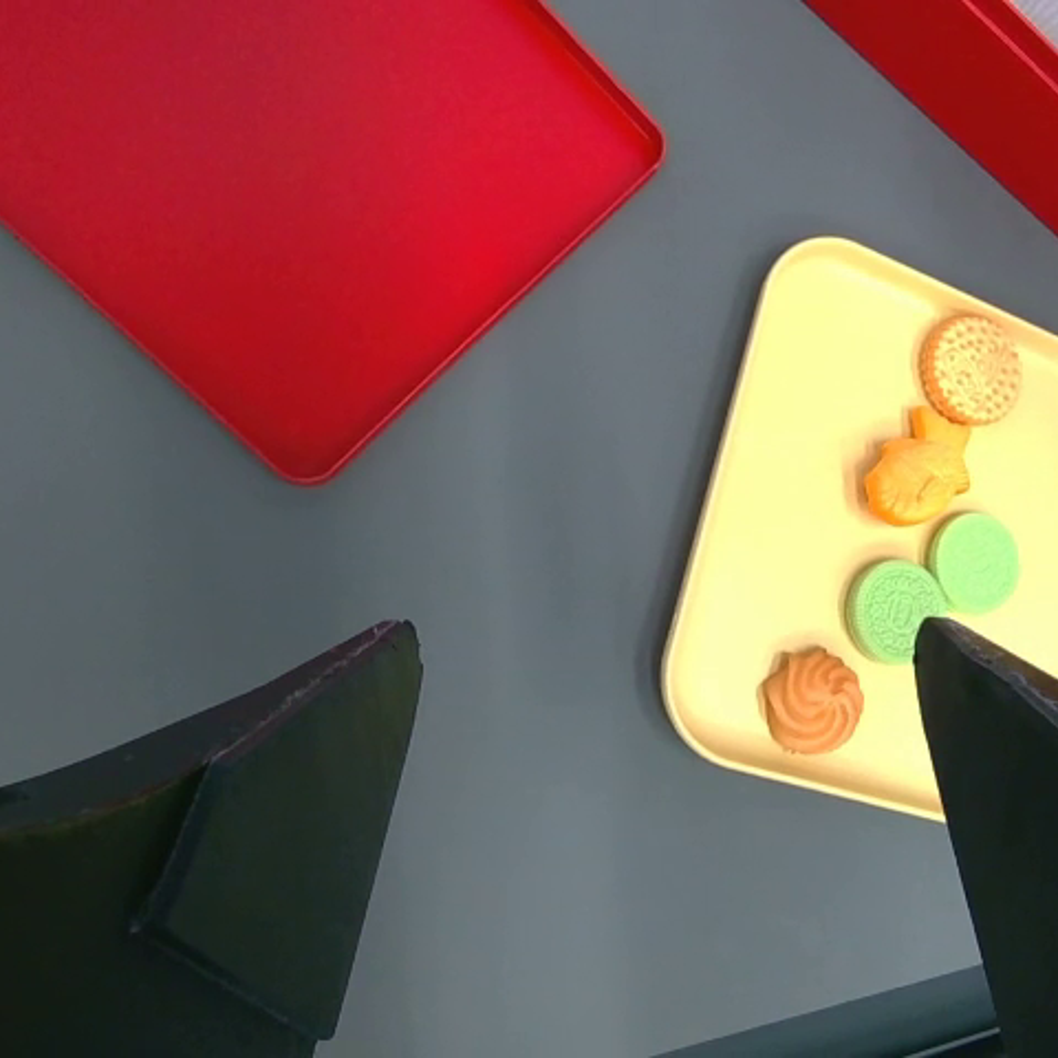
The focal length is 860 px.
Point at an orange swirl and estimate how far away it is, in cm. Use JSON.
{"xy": [812, 693], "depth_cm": 33.6}
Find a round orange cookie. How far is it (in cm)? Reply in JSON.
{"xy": [968, 364], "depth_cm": 37.3}
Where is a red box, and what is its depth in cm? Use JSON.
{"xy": [968, 60], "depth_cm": 35.5}
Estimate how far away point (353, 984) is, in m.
0.290
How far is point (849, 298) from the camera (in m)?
0.371
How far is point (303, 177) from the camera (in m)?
0.309
